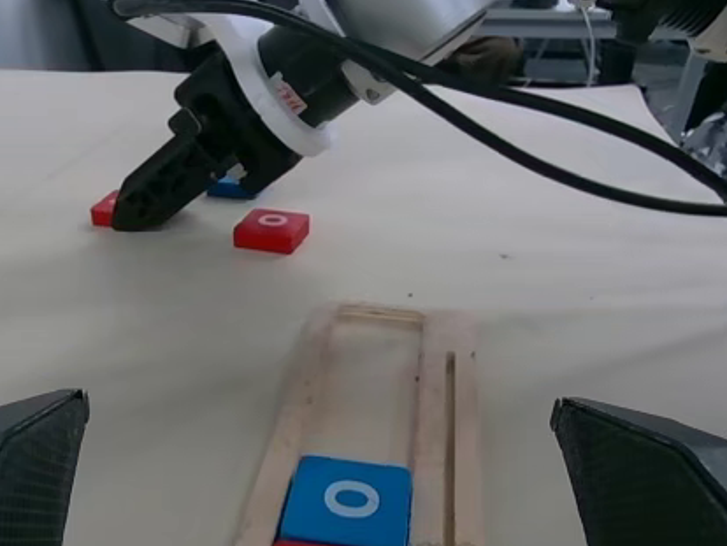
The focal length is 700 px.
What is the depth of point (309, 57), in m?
0.269
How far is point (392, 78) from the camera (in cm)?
24.4
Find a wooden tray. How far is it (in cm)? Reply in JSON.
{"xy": [338, 415], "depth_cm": 22.3}
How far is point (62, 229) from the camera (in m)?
0.366
